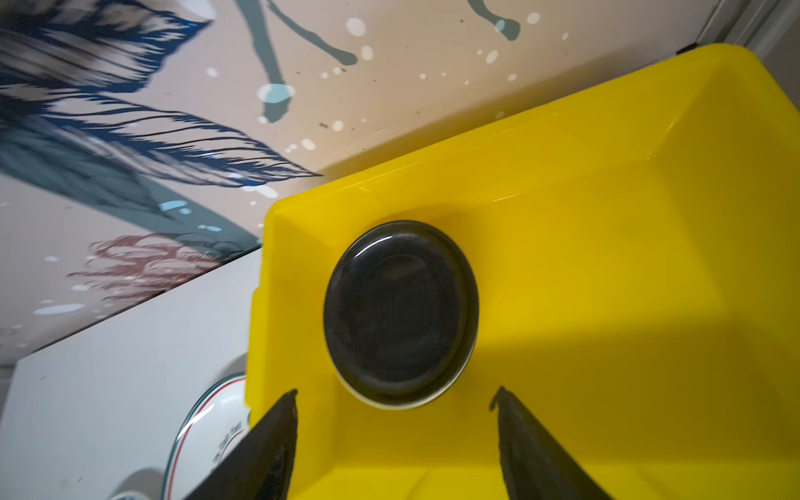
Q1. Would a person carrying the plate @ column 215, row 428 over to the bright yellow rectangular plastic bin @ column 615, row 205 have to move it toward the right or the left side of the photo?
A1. right

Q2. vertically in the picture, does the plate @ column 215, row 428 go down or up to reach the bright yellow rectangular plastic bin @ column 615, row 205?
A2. up

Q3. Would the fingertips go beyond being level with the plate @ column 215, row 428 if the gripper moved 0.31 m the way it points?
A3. yes

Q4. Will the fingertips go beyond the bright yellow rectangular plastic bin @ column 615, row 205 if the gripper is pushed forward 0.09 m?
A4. no

